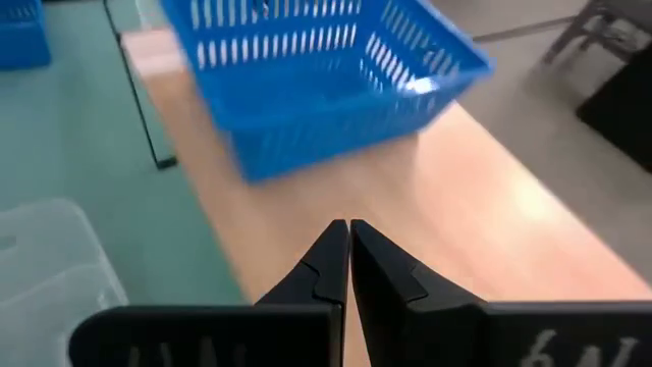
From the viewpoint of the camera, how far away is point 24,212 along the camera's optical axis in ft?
0.950

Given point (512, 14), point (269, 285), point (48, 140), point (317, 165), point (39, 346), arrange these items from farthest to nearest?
point (512, 14), point (48, 140), point (39, 346), point (317, 165), point (269, 285)

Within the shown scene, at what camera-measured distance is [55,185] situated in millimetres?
310

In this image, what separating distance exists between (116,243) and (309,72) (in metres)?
0.223

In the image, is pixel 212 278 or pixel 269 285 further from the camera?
pixel 212 278

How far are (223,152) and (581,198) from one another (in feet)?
6.657

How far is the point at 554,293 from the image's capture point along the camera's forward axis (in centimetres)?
18.4

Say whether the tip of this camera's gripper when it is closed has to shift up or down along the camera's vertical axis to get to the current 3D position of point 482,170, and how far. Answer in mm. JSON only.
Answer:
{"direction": "up", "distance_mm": 28}

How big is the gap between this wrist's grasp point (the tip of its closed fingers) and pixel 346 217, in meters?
0.072

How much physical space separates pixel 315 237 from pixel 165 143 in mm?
266

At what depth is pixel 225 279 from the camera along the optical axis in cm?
29.3

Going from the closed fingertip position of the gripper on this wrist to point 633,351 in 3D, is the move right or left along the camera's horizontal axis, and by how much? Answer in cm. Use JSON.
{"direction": "right", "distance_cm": 2.4}

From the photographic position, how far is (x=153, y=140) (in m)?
0.362

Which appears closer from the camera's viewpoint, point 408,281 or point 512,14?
point 408,281

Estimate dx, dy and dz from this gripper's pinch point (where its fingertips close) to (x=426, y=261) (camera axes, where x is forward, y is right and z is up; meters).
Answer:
(0.068, 0.045, -0.023)

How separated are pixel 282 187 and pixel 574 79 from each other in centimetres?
297.0

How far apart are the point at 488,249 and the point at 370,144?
0.094m

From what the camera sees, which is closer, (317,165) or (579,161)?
(317,165)

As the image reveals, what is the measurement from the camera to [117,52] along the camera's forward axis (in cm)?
43.0

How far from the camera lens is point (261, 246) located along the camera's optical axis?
0.162 metres

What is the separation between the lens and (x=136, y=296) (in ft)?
0.886

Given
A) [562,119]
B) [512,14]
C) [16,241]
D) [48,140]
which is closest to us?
[16,241]

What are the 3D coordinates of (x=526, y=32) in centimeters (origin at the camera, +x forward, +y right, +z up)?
(271.5, 167.5, 125.6)

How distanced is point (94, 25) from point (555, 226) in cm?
57.6

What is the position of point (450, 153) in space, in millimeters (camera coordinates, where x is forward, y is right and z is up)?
(230, 88, 21)

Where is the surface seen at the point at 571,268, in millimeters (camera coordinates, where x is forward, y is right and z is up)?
(194, 146, -50)

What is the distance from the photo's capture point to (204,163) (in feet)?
0.605
